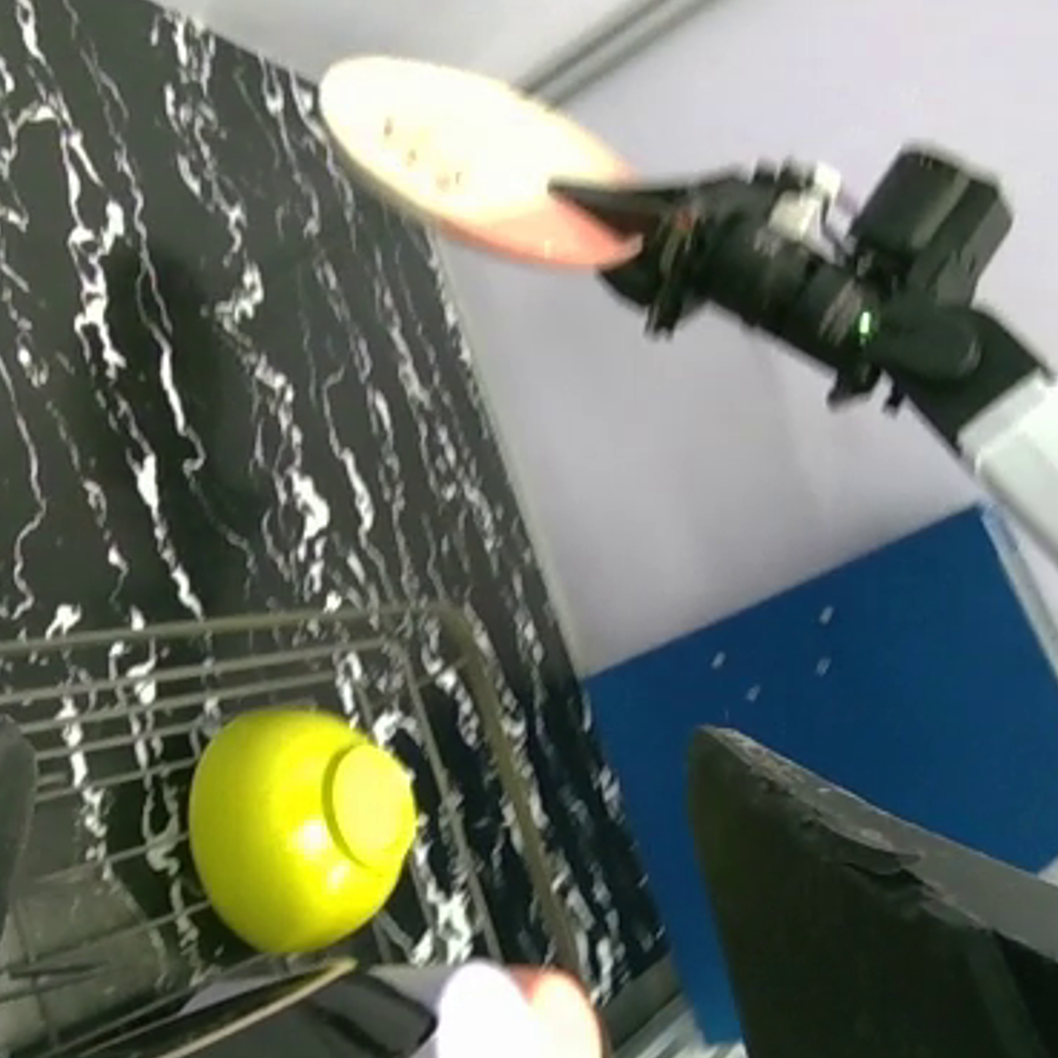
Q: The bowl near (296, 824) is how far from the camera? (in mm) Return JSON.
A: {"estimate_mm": 464}
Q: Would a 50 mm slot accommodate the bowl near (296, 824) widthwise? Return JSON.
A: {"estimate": false}
